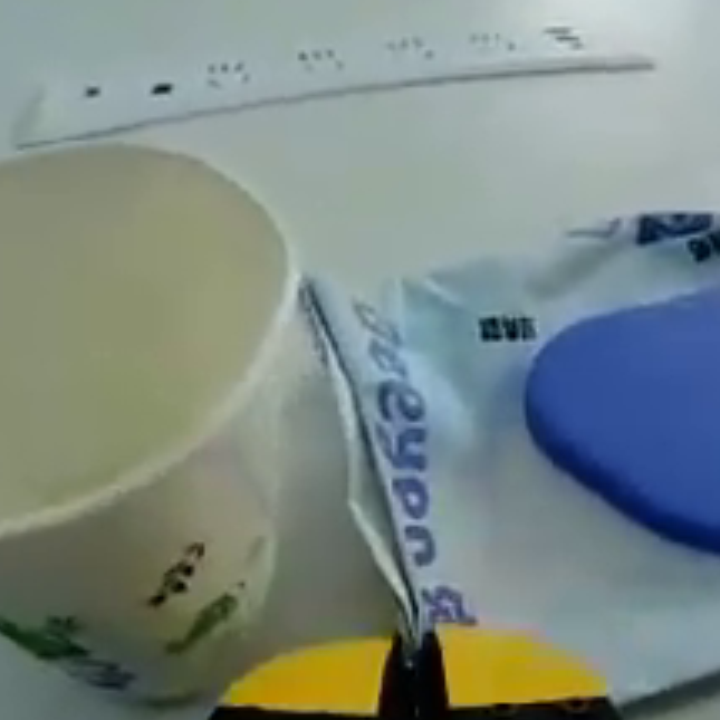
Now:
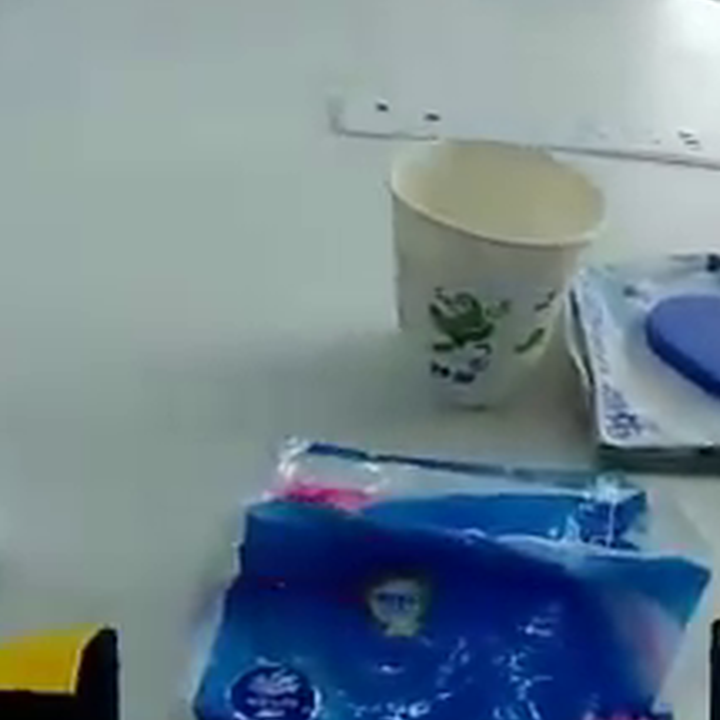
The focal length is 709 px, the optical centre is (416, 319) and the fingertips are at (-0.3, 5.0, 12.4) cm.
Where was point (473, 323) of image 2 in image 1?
[48, 642]
